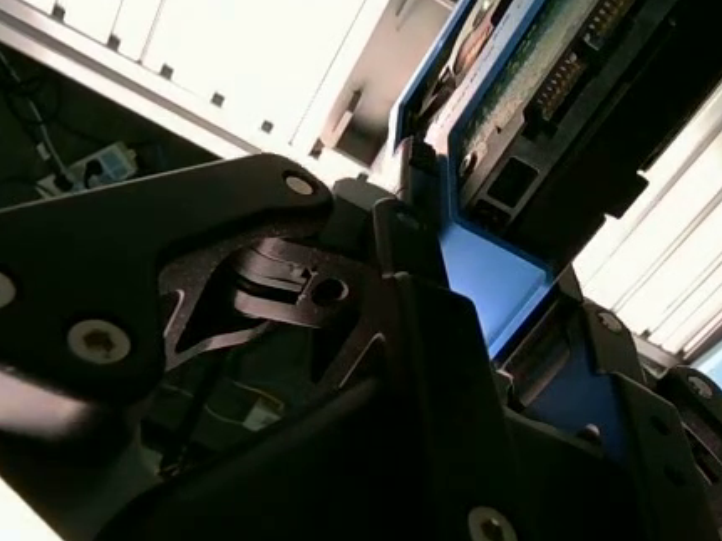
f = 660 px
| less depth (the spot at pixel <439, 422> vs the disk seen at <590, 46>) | The spot at pixel <439, 422> |
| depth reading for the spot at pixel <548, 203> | 12.8 cm |
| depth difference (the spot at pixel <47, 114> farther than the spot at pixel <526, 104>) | 128.0 cm |
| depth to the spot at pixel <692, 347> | 55.1 cm |
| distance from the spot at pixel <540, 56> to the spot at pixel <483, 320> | 5.5 cm |
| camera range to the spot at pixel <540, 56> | 12.8 cm |
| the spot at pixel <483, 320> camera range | 13.8 cm |
